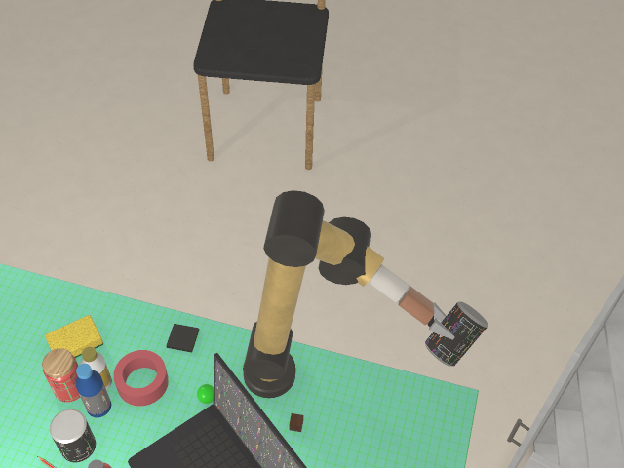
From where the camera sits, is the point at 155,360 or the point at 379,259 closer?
the point at 379,259

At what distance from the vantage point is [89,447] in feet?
5.533

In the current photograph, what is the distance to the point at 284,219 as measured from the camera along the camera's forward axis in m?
1.356

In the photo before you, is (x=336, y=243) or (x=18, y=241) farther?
(x=18, y=241)

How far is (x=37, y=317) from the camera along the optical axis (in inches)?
75.62

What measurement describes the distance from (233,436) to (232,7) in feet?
5.778

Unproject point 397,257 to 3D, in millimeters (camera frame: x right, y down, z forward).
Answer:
(302, 84, 2848)

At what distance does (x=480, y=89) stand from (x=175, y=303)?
1.595 meters

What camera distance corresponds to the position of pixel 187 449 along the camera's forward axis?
1.715 metres

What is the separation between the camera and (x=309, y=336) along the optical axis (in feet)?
8.673

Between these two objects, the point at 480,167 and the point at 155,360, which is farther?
the point at 480,167

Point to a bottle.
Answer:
(93, 391)

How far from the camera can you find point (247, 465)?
1698mm

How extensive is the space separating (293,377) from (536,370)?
1097 mm

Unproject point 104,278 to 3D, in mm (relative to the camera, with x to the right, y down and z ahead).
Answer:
(-711, 152, 2764)

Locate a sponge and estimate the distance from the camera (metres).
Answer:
(75, 336), 1.850 metres

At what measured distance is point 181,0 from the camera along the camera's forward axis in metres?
3.713

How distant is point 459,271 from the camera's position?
9.246ft

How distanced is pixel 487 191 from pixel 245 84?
43.41 inches
